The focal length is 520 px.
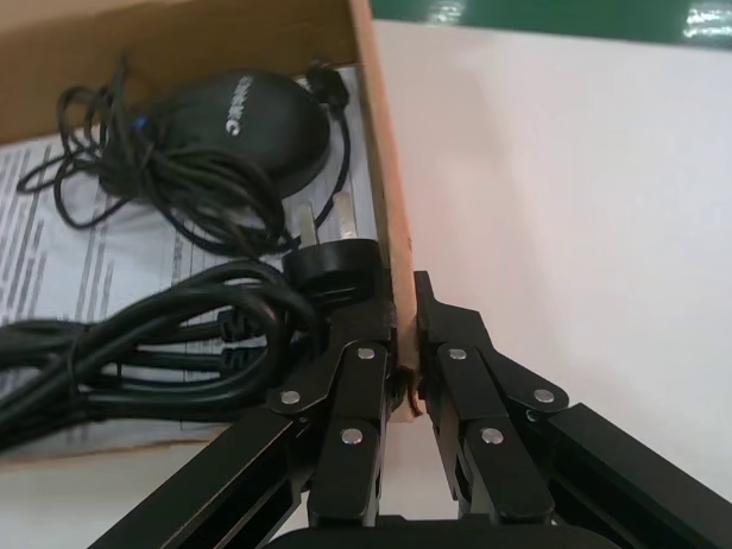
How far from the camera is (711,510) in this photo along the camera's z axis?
73mm

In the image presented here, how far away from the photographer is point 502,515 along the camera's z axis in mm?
72

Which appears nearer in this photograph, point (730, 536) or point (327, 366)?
point (730, 536)

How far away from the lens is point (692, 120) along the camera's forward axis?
20.9 cm

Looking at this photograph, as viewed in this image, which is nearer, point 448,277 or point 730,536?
point 730,536

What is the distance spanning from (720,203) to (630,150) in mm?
40

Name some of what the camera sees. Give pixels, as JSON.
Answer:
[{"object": "white printed sheet", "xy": [20, 250]}]

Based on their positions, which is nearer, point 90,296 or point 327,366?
point 327,366

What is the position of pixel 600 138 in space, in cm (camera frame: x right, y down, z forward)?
(10.0, -5.8, 21.9)

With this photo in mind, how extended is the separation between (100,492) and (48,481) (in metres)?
0.03

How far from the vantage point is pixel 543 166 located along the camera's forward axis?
0.727 ft

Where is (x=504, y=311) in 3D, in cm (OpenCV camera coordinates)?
(5.4, 1.5, 20.3)

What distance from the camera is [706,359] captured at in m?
0.18

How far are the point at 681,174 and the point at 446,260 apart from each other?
0.10 m

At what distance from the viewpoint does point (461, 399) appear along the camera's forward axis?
98 mm

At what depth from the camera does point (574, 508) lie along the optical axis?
92 mm

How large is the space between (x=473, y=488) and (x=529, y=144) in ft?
0.59

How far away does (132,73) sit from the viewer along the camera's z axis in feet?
0.87
